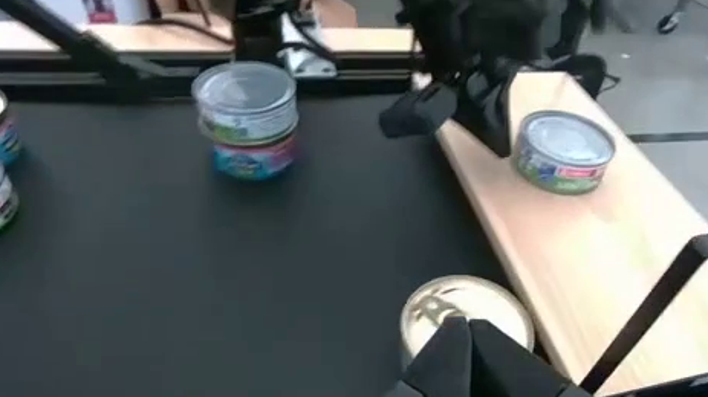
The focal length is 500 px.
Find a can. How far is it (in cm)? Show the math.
Pixel: (563, 148)
Opposite edges: (517, 138), (605, 167)
Size in the image = sqrt((605 - 517)^2 + (167 - 138)^2) = 93 px
Real size: about 7.8 cm
Distance = focal length * real size / size in the image = 500 * 7.8 / 93 = 41.9 cm
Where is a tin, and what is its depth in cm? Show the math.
Pixel: (454, 295)
Opposite edges: (400, 325), (525, 308)
Size in the image = sqrt((525 - 400)^2 + (325 - 308)^2) = 126 px
Real size: about 8.6 cm
Distance = focal length * real size / size in the image = 500 * 8.6 / 126 = 34.1 cm
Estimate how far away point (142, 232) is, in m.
0.40
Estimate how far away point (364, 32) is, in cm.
71.3
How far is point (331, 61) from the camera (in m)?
0.59
